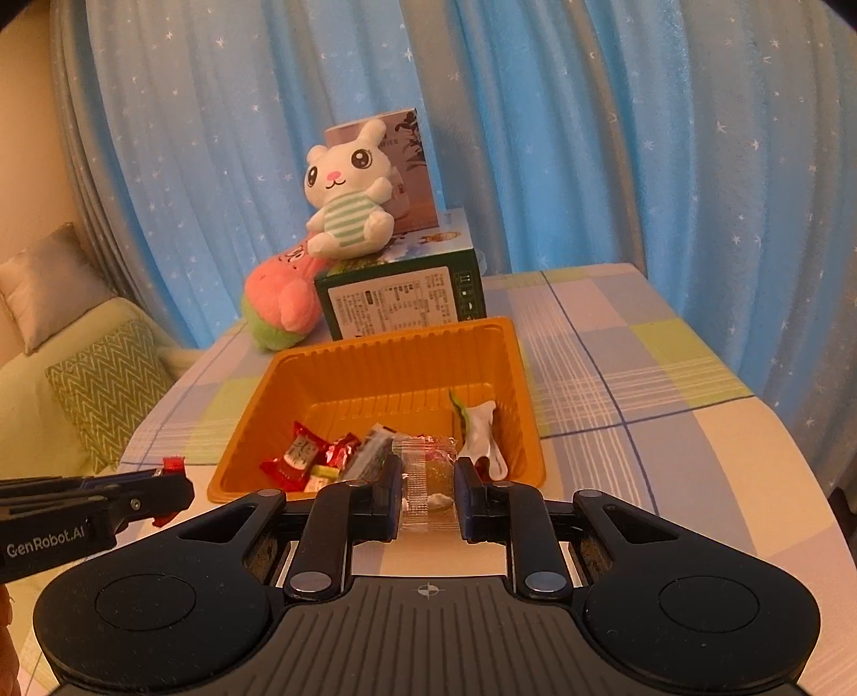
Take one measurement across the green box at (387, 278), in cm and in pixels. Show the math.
Actual span ~ 20.3 cm
Opposite edges: (316, 291), (477, 262)
Span in the image = sqrt((477 - 316)**2 + (291 - 262)**2) = 164 px
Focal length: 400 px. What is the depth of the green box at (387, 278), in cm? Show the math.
Depth = focal length * actual span / span in the image = 400 * 20.3 / 164 = 49.5 cm
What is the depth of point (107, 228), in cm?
106.3
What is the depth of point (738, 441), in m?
0.286
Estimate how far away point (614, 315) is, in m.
0.508
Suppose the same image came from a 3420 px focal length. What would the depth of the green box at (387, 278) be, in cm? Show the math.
Depth = focal length * actual span / span in the image = 3420 * 20.3 / 164 = 423.3 cm
